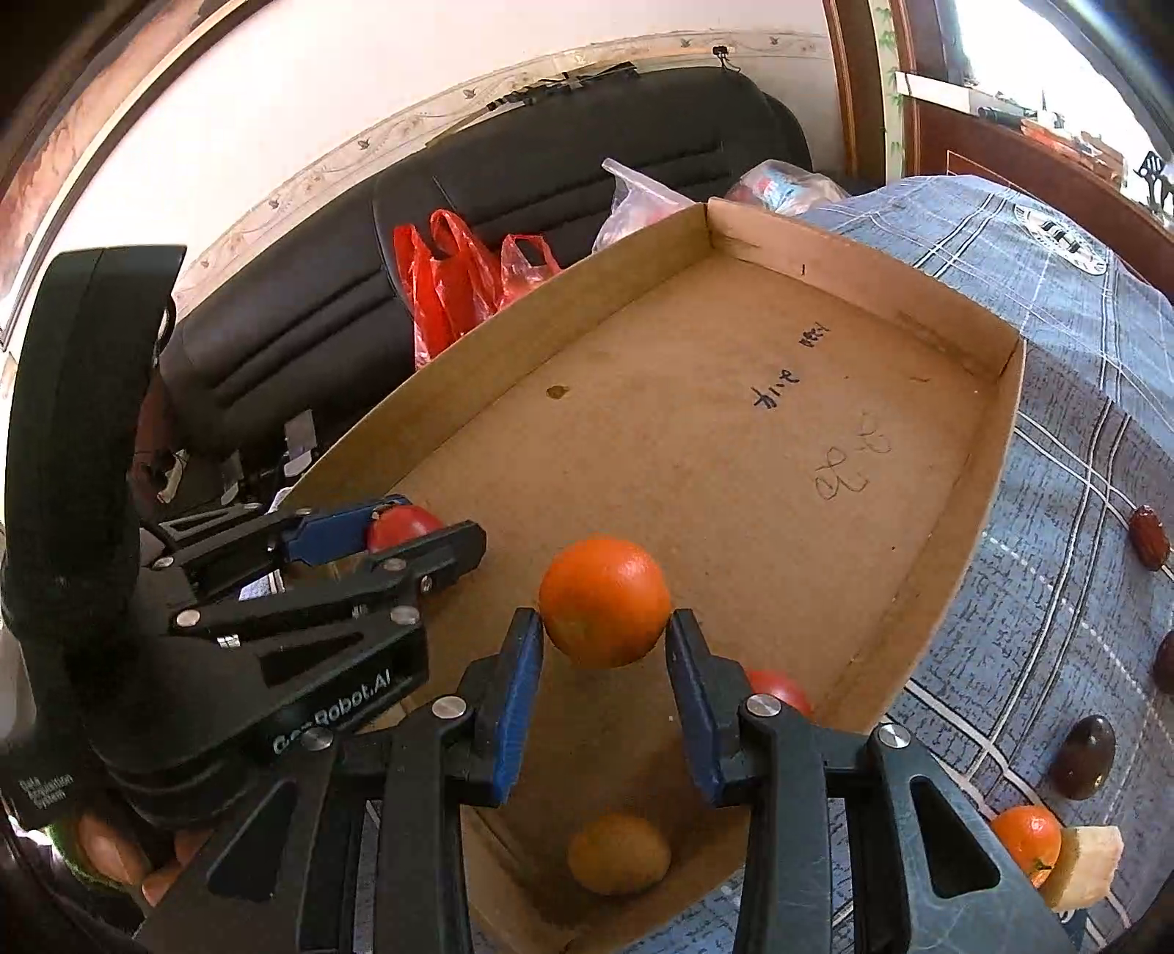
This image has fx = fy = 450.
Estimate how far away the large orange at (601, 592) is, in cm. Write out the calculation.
Physical size ≈ 3.4 cm
Edges: (584, 541), (625, 664)
Size in pixels = √((625 − 584)² + (664 − 541)²) = 130 px
Depth = focal length × physical size / size in pixels = 450 × 3.4 / 130 = 11.8 cm
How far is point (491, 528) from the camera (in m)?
0.176
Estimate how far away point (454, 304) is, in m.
0.807
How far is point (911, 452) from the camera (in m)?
0.152
